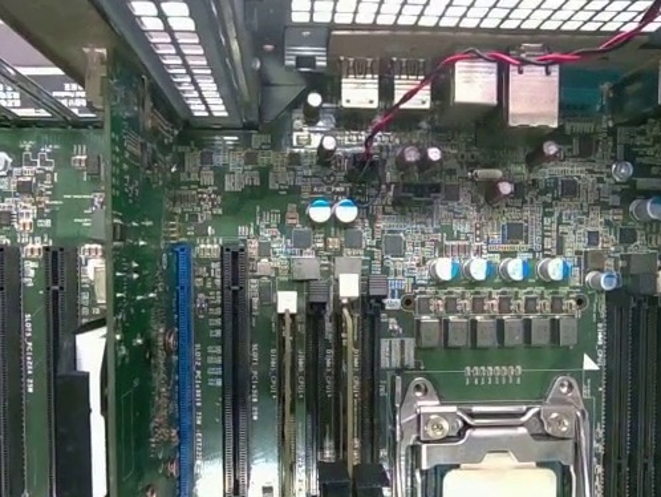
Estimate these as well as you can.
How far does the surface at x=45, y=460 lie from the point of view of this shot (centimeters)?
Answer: It's 18.1 centimeters away.
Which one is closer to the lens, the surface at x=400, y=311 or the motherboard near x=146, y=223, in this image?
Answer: It's the motherboard near x=146, y=223.
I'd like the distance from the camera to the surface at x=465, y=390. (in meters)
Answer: Approximately 0.195 meters.
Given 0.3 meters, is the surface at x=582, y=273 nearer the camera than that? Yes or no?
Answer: Yes.
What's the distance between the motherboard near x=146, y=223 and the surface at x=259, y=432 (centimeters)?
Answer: About 9.0 centimeters, straight-line.
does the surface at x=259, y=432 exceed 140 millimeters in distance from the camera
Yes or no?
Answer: Yes.
